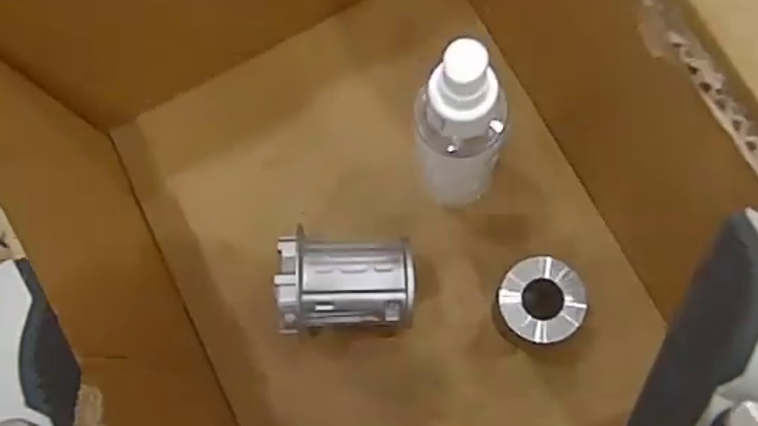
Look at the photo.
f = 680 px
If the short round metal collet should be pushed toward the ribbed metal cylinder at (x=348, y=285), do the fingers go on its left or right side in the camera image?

Right

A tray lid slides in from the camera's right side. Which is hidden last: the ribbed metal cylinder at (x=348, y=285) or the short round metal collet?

The ribbed metal cylinder

